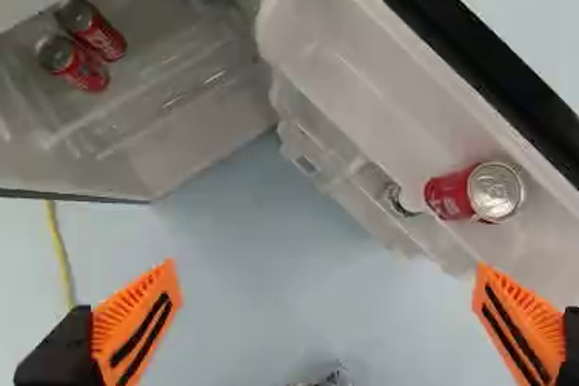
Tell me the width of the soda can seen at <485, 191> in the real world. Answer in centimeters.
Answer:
approx. 4.5cm
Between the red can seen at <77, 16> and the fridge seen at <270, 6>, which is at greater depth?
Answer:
the red can
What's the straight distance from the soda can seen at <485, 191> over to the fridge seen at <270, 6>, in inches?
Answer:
approx. 9.3in
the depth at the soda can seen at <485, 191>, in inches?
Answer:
approx. 12.5in
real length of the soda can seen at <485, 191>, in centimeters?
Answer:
approx. 9.5cm
